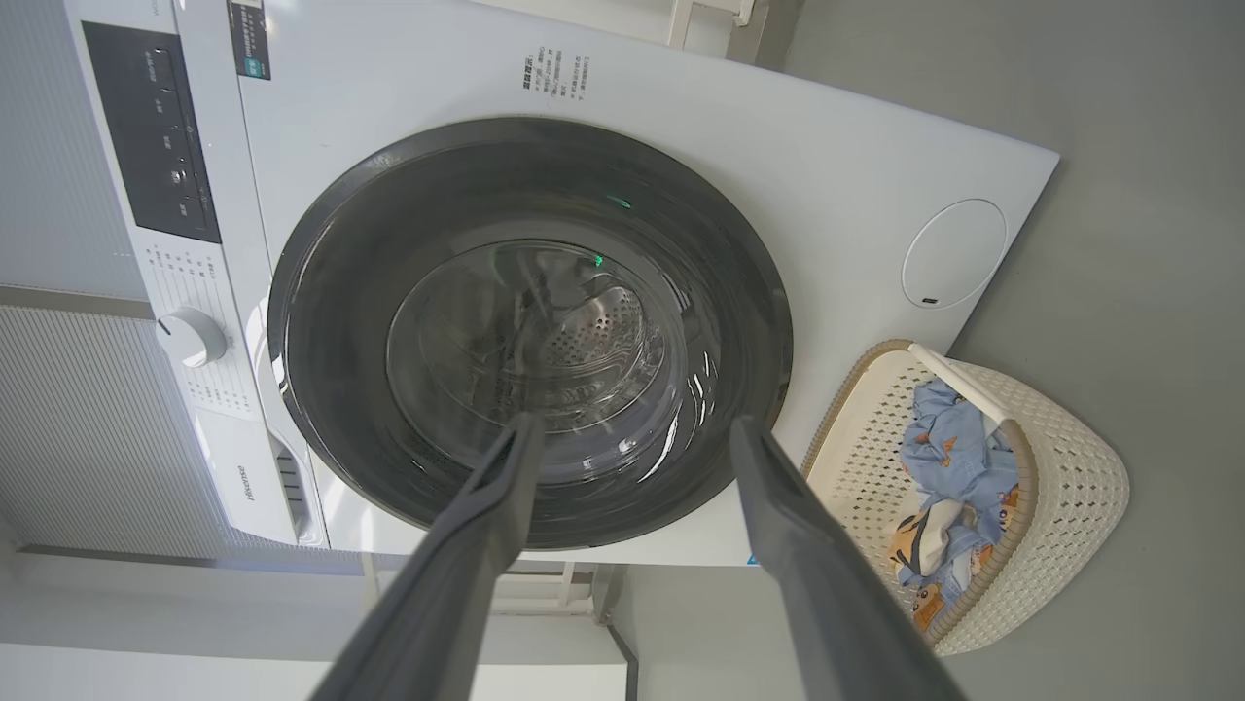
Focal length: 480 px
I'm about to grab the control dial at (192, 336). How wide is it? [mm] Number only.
52

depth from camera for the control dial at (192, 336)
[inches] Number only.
16.1

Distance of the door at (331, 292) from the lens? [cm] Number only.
37.0

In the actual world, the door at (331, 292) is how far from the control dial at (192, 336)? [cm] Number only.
16.0

